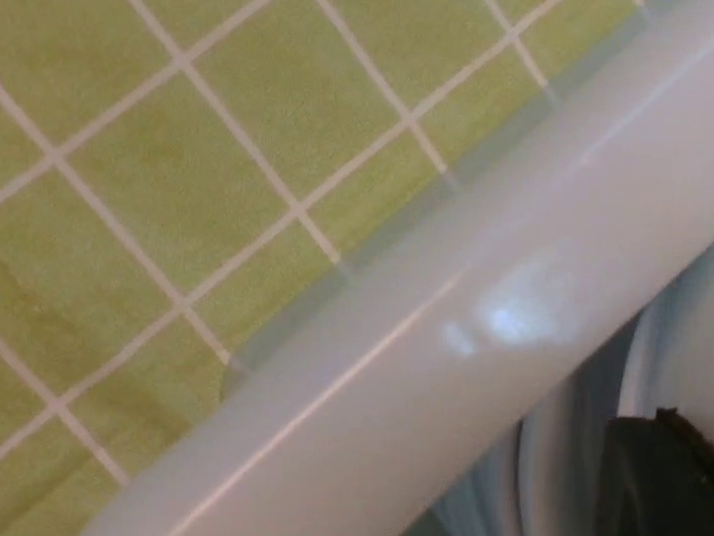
Range to the surface at (53, 347)? Reply in plain English. Answer: The range from the camera to the surface at (53, 347) is 22.0 cm.
Is it the surface at (142, 444) or the surface at (363, 354) that's farther from the camera? Reply in plain English. Answer: Of the two, the surface at (142, 444) and the surface at (363, 354), the farther is the surface at (142, 444).
Looking at this photo, what's the depth of the surface at (492, 263)? Reply in plain English. Answer: Measured from the camera, the surface at (492, 263) is 9.5 cm away.
What's the camera's distance to the surface at (680, 121)? Reply in plain English. Answer: The surface at (680, 121) is at a depth of 10.1 cm.
how far away is the surface at (142, 444) from the surface at (492, 263)
Reply in plain English. Answer: The surface at (492, 263) and the surface at (142, 444) are 15.2 cm apart.
the depth at the surface at (224, 281)? Reply in plain English. Answer: The depth of the surface at (224, 281) is 22.8 cm.
What's the range from the camera to the surface at (391, 364)? Reply in plain English. Answer: In this image, the depth of the surface at (391, 364) is roughly 9.2 cm.
